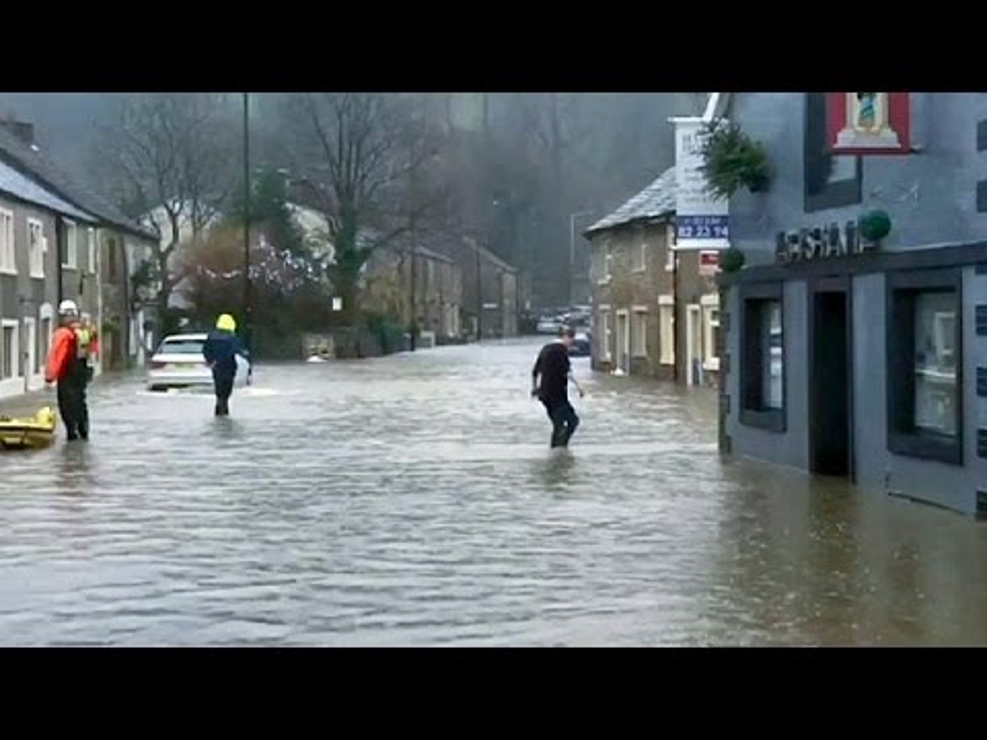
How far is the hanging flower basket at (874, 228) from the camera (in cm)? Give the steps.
Edges: (875, 209), (875, 243)
Physical span ≈ 31.6 cm
Span in pixels = 243 − 209 = 34 px
Focal length ≈ 1760 px
Distance from the camera = focal length × physical span ÷ span in pixels = 1760 × 31.6 ÷ 34 = 1635.8 cm
